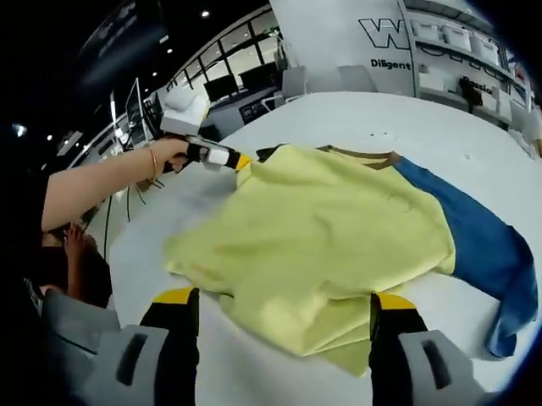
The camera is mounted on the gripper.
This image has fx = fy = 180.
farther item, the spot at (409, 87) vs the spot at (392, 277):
the spot at (409, 87)
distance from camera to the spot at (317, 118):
0.477 m
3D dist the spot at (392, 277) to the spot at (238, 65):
4.310 m
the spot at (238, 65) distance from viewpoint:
2.802 m
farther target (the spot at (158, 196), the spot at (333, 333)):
the spot at (158, 196)
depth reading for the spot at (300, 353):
0.110 m
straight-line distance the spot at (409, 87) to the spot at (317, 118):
2.152 m
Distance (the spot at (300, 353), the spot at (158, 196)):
0.496 m
